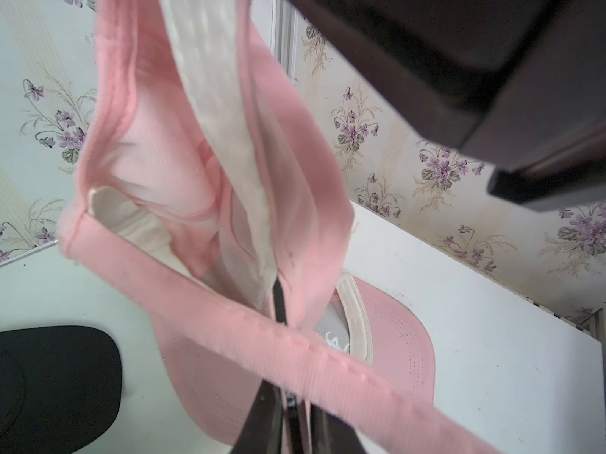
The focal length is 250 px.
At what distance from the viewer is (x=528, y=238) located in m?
0.464

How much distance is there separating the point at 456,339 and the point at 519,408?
88mm

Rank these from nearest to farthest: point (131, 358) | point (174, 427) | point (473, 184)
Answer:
point (174, 427)
point (131, 358)
point (473, 184)

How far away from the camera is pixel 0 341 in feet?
0.871

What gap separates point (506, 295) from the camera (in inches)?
17.10

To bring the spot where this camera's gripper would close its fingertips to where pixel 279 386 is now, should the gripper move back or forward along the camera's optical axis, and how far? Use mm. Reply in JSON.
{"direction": "back", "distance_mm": 24}

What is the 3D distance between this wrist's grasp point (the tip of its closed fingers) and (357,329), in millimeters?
271

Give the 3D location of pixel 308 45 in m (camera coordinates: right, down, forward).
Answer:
(0.011, -0.387, 0.575)

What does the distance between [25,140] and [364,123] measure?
59.2cm

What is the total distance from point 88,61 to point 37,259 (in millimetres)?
295

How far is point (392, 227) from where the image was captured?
53.0cm

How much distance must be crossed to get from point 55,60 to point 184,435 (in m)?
0.488

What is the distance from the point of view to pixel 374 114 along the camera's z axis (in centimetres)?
54.9

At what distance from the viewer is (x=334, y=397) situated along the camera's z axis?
68mm

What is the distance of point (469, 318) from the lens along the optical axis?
0.393m

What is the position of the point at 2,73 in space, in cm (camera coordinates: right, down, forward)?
(-39.1, -18.8, 32.1)

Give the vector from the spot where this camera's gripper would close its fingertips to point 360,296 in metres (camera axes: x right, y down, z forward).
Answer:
(0.084, 0.043, 0.271)

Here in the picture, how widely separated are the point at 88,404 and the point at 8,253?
1.075 feet

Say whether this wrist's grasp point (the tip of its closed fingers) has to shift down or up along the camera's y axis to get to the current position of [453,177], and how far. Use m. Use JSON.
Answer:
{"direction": "up", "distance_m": 0.141}

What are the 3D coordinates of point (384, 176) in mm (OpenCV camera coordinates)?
(189, -110, 593)

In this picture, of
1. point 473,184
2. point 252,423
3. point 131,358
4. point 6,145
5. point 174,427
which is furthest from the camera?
point 473,184

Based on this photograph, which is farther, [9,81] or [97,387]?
[9,81]

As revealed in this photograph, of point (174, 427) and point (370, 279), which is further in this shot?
point (370, 279)

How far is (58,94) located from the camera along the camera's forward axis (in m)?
0.370

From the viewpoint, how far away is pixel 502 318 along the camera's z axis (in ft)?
1.313

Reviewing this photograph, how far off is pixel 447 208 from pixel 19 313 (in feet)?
2.335

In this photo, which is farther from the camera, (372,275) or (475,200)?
(475,200)
